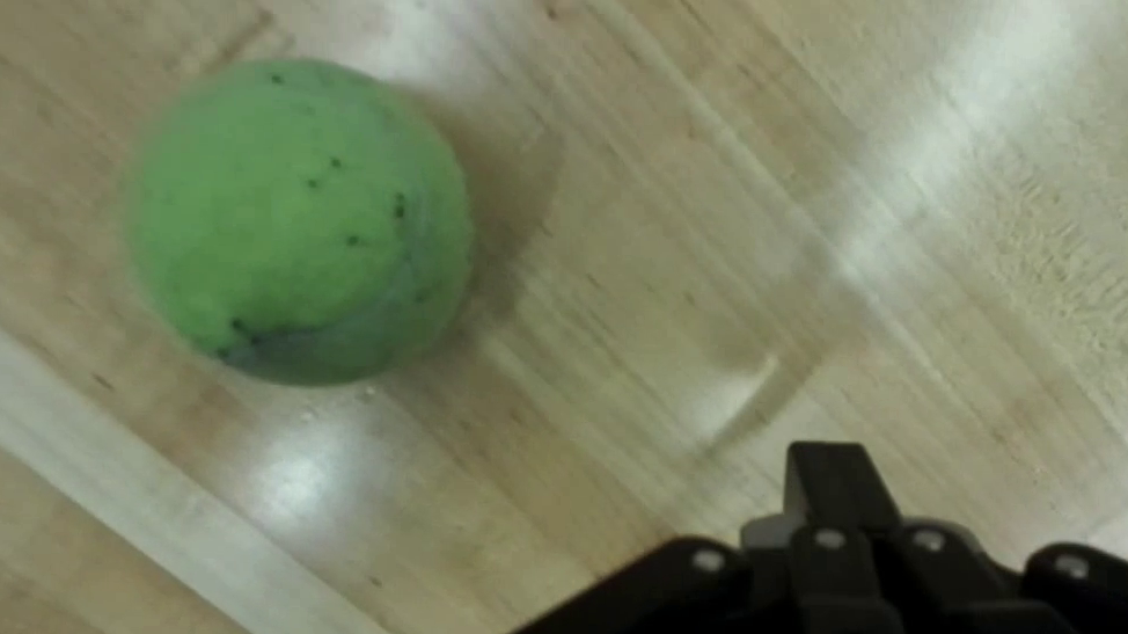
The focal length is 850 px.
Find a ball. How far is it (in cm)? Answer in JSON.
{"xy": [302, 223], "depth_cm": 14.9}
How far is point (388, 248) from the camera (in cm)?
15.5
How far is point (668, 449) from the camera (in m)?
0.230
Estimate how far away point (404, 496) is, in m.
0.232
